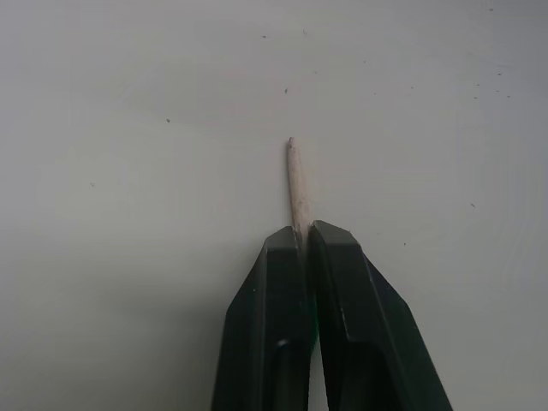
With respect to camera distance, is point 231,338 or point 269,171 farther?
point 269,171

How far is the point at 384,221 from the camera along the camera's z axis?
0.107 metres

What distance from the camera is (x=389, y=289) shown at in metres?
0.069

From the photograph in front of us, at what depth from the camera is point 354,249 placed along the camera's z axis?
0.075 metres

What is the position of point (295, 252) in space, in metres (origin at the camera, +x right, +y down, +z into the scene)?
(0.005, 0.010, 0.074)

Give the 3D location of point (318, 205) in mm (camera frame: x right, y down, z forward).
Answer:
(14, 0, 107)

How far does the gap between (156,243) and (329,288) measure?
0.175 feet

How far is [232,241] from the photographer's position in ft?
0.326

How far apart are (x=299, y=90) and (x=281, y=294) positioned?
0.279 feet

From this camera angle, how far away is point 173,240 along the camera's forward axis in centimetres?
9.7

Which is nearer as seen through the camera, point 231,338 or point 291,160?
point 231,338

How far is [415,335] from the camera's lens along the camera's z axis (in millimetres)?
61

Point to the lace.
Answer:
(295, 183)

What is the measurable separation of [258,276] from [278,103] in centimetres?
7.2

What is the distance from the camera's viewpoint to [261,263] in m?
0.074

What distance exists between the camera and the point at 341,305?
62 mm

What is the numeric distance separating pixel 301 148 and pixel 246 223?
0.108ft
